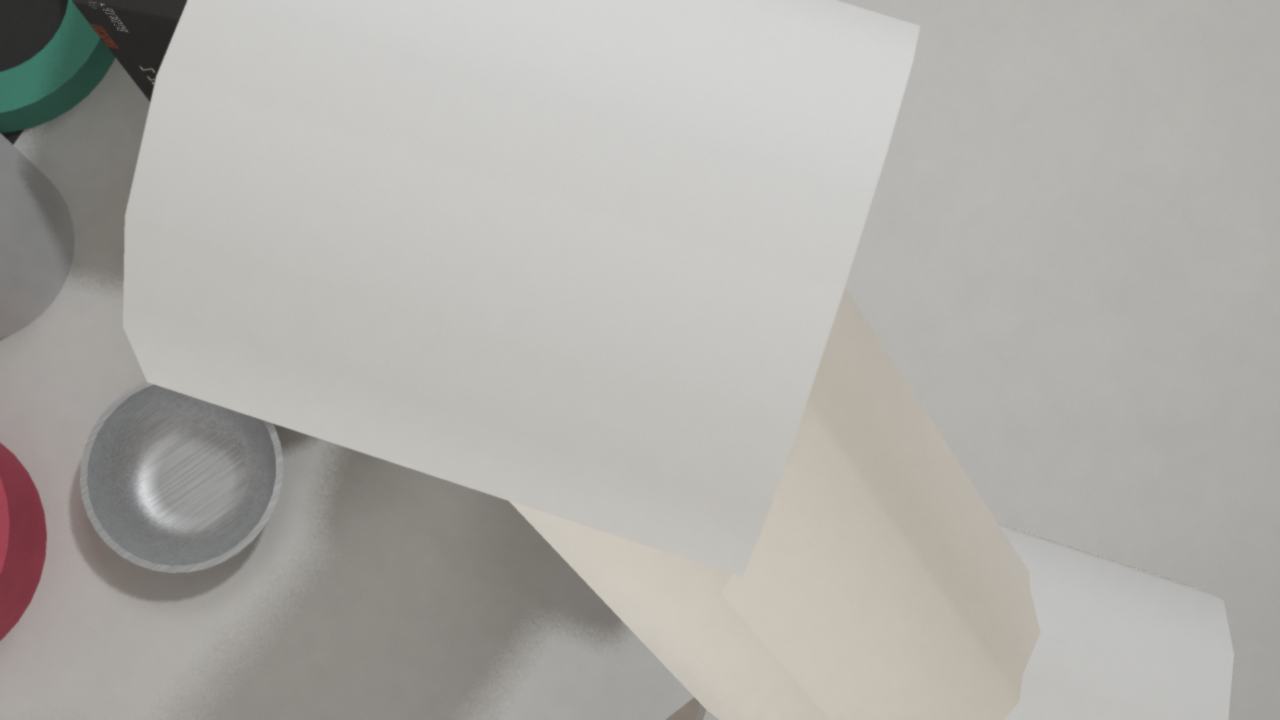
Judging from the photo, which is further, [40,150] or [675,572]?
[40,150]

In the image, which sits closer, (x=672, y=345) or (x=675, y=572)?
(x=672, y=345)

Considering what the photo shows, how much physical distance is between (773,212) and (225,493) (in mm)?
543

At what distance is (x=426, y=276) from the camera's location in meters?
0.290

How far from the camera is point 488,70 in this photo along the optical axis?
0.289 metres

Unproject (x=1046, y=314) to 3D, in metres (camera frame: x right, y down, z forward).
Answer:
(0.184, -0.021, 0.802)

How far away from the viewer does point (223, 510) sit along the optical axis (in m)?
0.779

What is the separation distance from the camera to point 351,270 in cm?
29.1

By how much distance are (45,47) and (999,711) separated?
0.571m

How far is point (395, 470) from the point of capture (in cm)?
78.7

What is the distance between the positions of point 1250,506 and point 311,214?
0.598 m

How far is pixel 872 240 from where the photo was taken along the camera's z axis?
809 mm

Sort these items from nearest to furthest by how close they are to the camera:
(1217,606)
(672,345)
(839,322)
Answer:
(672,345)
(839,322)
(1217,606)

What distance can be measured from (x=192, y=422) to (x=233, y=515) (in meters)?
0.046

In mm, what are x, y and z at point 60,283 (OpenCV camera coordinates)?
(-261, -34, 799)

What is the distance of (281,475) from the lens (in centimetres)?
75.7

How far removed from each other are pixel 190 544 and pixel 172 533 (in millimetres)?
11

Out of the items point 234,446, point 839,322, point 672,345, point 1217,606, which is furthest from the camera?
point 234,446

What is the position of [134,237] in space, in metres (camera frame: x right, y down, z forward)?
(-0.085, -0.020, 0.297)

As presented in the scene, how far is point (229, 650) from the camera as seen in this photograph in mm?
770

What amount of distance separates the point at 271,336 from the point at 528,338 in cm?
4.6

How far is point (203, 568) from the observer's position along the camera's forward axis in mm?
749
